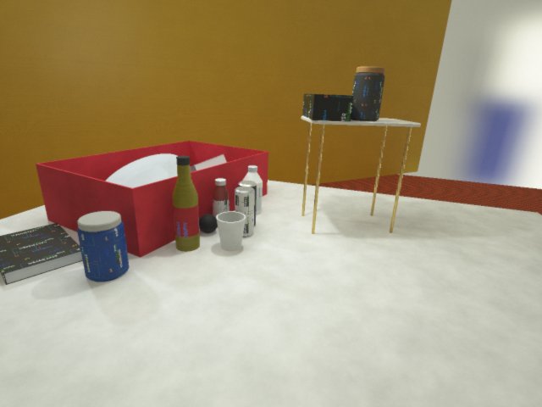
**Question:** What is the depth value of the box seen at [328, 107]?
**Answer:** 77.2 centimetres

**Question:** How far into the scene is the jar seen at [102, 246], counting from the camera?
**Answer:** 61.0 centimetres

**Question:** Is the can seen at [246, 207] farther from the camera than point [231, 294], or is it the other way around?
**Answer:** The can seen at [246, 207]

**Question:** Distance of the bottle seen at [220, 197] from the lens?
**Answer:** 88.3 centimetres

